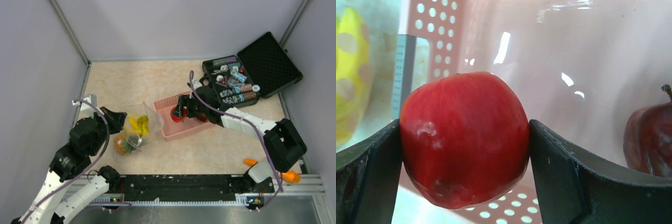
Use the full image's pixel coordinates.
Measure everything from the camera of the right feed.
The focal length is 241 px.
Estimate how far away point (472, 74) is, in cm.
13.0
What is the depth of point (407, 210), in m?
0.336
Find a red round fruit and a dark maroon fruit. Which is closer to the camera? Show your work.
Red round fruit: at (464, 136), depth ≈ 10.9 cm
Dark maroon fruit: at (670, 135), depth ≈ 13.5 cm
Compare the depths: 10.9 < 13.5
Closer to the camera: red round fruit
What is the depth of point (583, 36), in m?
0.217
